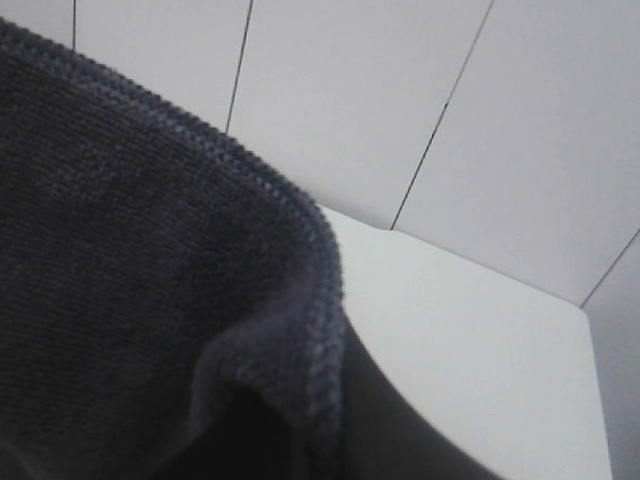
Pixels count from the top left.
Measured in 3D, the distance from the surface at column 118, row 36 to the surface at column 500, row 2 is 29 inches.
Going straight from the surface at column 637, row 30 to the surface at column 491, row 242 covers 17 inches.
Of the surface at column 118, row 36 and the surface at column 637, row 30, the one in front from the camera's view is the surface at column 637, row 30.
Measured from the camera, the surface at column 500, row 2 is 33 inches away.
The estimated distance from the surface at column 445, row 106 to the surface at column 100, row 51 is 28 inches.
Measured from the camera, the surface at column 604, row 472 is 31 inches away.
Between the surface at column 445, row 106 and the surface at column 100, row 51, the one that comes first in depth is the surface at column 445, row 106.
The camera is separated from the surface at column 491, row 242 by 42 inches.
